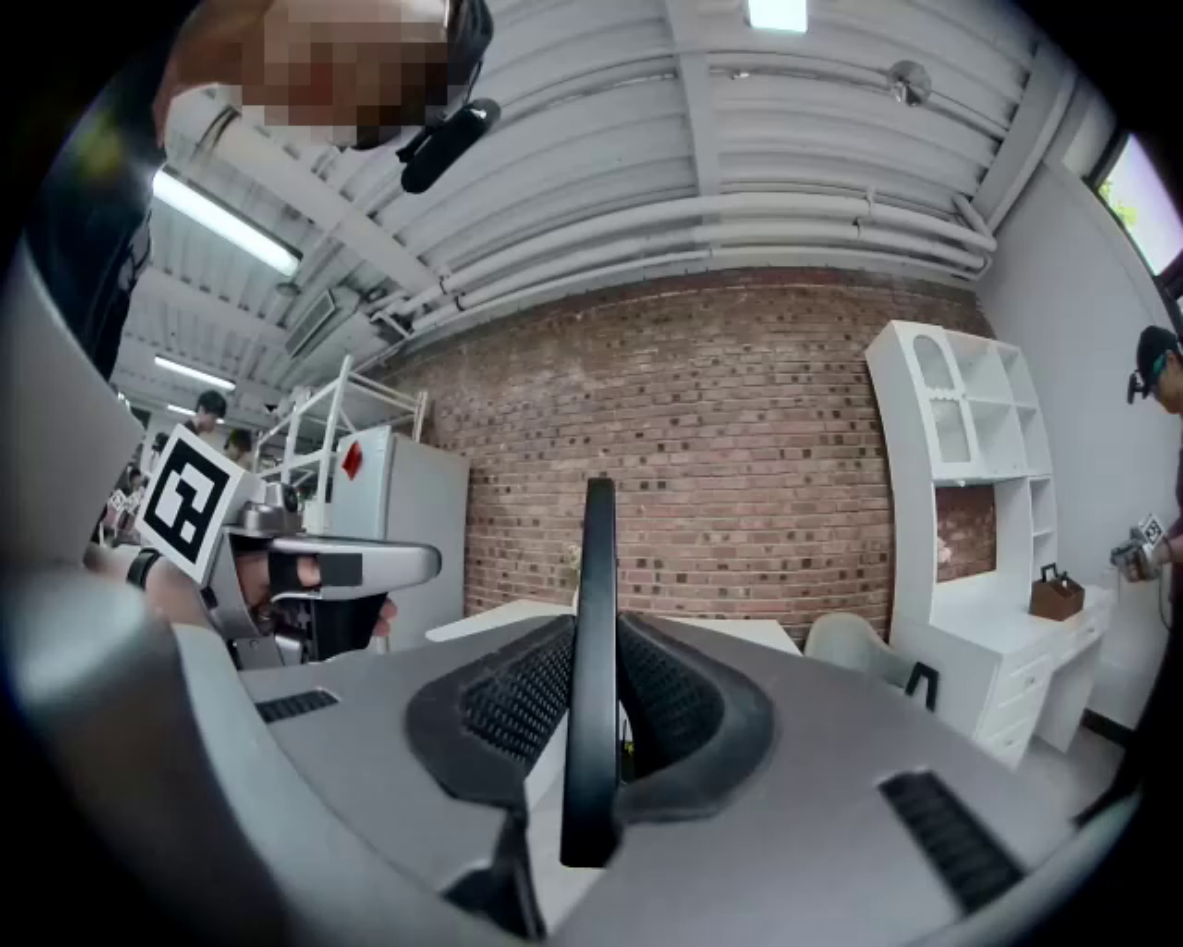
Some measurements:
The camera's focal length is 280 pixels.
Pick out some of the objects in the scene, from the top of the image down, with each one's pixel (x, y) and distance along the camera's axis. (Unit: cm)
white metal rack: [400, 409], 178.2 cm
white refrigerator: [402, 489], 112.0 cm

